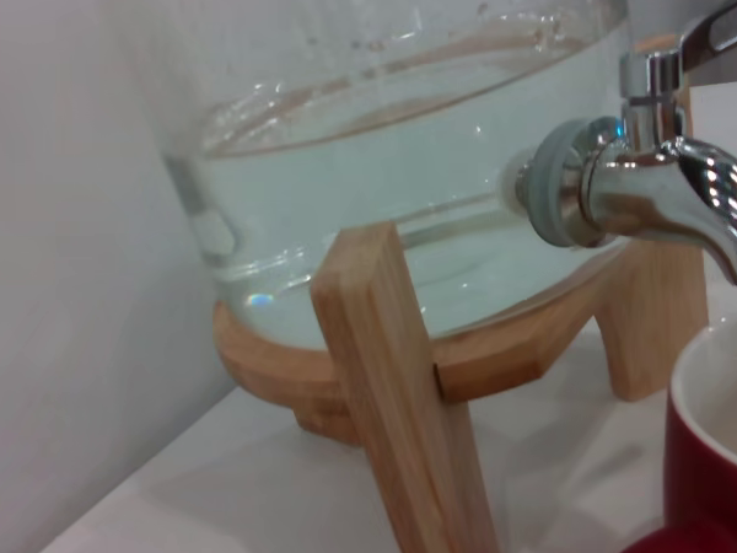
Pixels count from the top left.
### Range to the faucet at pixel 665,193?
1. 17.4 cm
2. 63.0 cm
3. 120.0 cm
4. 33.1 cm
1

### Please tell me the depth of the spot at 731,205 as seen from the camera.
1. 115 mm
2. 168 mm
2

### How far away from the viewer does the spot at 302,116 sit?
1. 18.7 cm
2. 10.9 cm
1

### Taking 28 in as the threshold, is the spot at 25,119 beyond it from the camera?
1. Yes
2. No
2

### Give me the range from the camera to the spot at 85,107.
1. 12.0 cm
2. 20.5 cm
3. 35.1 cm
3

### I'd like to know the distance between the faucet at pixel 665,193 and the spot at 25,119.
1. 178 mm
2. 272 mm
2

